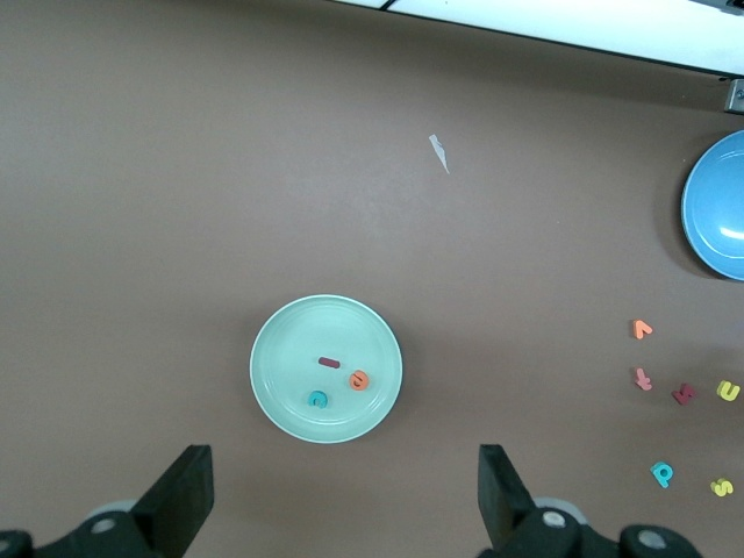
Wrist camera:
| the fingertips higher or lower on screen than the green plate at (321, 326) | lower |
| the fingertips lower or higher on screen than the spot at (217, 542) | higher |
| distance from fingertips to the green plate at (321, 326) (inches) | 17 |
